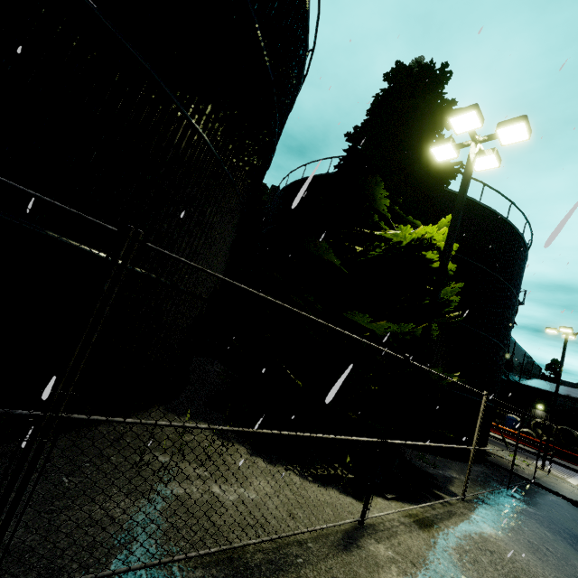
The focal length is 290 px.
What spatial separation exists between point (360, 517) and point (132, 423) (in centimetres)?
464

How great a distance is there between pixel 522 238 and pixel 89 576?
20653mm

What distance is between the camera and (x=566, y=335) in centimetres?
2136

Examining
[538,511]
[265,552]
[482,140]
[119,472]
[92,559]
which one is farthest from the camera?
[538,511]

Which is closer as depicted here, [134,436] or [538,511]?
[134,436]

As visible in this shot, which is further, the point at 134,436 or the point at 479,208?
the point at 479,208

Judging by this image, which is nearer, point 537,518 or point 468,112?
point 468,112

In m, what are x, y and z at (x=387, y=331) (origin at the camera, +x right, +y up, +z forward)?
(2.56, -1.11, 7.49)

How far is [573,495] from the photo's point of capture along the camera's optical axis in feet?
46.4

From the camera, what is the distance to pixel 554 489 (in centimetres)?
1382

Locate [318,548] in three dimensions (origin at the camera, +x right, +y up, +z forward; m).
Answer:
(0.43, -3.77, 4.20)

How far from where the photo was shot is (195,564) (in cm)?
323

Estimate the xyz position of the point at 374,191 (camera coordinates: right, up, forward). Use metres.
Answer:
(2.75, 3.15, 9.30)

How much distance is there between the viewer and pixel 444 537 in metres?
6.04

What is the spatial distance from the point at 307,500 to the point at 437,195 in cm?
1426

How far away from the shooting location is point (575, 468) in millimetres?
27953

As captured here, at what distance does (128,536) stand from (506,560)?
741cm

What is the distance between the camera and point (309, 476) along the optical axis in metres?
6.42

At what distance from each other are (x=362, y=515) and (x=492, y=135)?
32.7ft

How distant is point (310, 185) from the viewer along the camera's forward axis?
17.1 m

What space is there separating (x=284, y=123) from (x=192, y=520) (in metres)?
11.6

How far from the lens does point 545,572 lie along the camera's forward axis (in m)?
6.09

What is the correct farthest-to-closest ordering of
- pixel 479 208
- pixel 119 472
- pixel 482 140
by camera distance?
pixel 479 208
pixel 482 140
pixel 119 472
